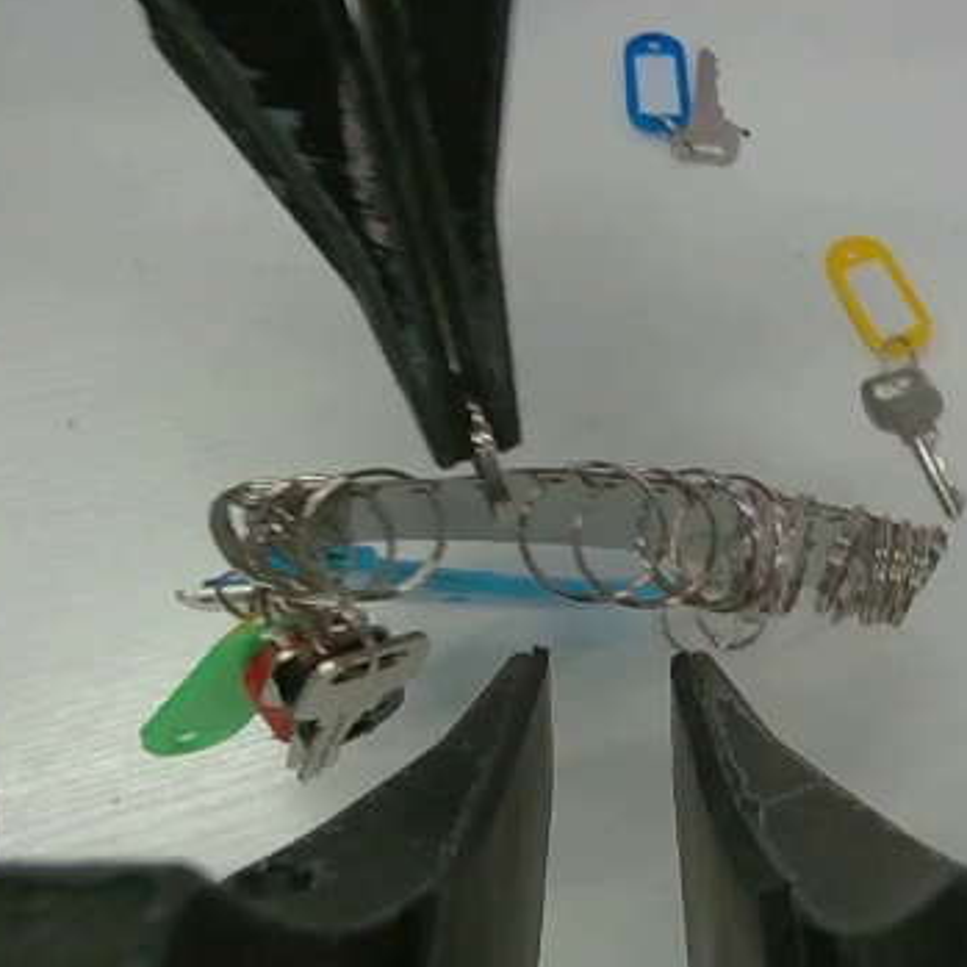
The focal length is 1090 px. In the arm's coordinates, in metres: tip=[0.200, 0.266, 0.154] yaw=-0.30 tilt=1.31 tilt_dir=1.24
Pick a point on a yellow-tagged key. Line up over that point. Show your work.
Yellow-tagged key: at (857, 253)
Going straight down, the gripper lands at: (557, 837)
Gap right in the image ≈ 0.095 m
Gap up in the image ≈ 0.193 m
Image right, in the arm's axes = (cos(yaw), sin(yaw)) = (cos(-0.30), sin(-0.30)) = (0.955, -0.296)
Image up, in the arm's axes = (-sin(yaw), cos(yaw)) = (0.296, 0.955)
Move = gap right × image right + gap up × image up = 0.095 × (0.955, -0.296) + 0.193 × (0.296, 0.955) = (0.148, 0.156) m
Target = tip + move = (0.200, 0.266) + (0.148, 0.156) = (0.348, 0.422) m
Length of the move = √(0.148² + 0.156²) = 0.215 m
Lined up already (within 0.02 m)? 0.215 ≥ 0.02, so no
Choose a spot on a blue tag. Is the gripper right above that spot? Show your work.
Blue tag: at (660, 101)
Going straight down, the gripper lands at: (557, 837)
Gap right in the image ≈ 0.030 m
Gap up in the image ≈ 0.252 m
Image right, in the arm's axes = (cos(yaw), sin(yaw)) = (cos(-0.30), sin(-0.30)) = (0.955, -0.296)
Image up, in the arm's axes = (-sin(yaw), cos(yaw)) = (0.296, 0.955)
Move = gap right × image right + gap up × image up = 0.030 × (0.955, -0.296) + 0.252 × (0.296, 0.955) = (0.103, 0.232) m
Target = tip + move = (0.200, 0.266) + (0.103, 0.232) = (0.303, 0.498) m
Length of the move = √(0.103² + 0.232²) = 0.254 m
Lined up (within 0.02 m)? 0.254 ≥ 0.02, so no
